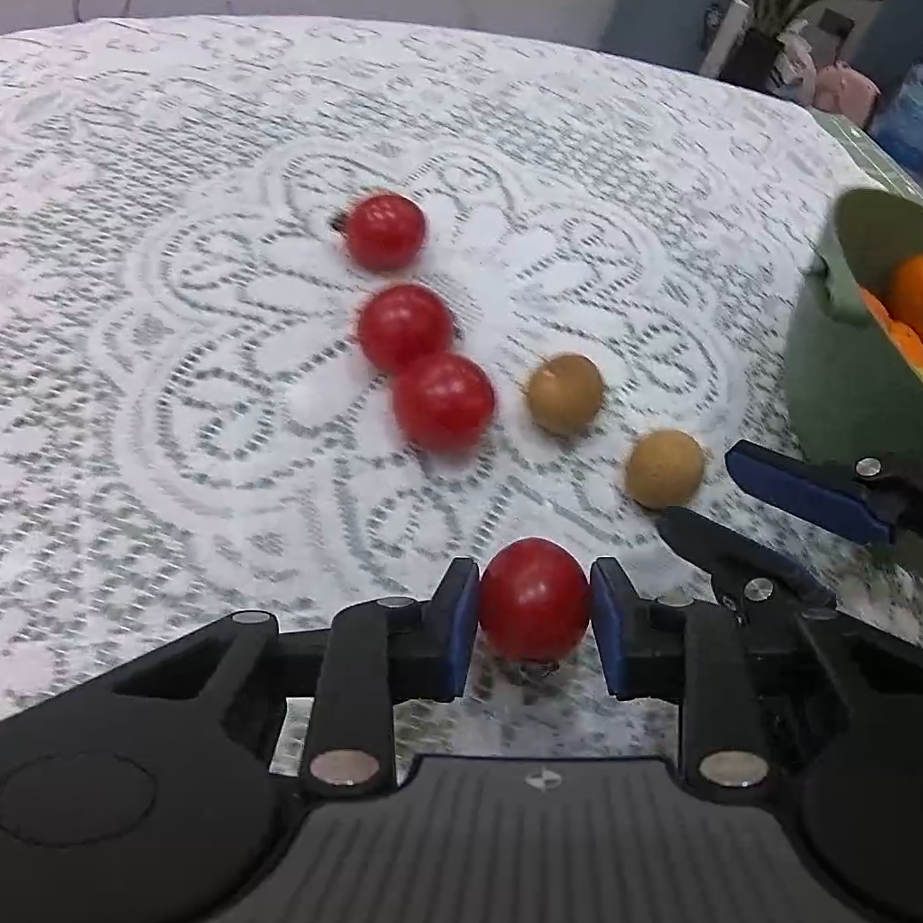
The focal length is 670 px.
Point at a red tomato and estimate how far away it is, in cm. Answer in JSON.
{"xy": [537, 598], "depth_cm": 14.1}
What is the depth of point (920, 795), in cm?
4.8
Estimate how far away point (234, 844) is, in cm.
4.6
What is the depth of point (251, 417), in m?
0.20
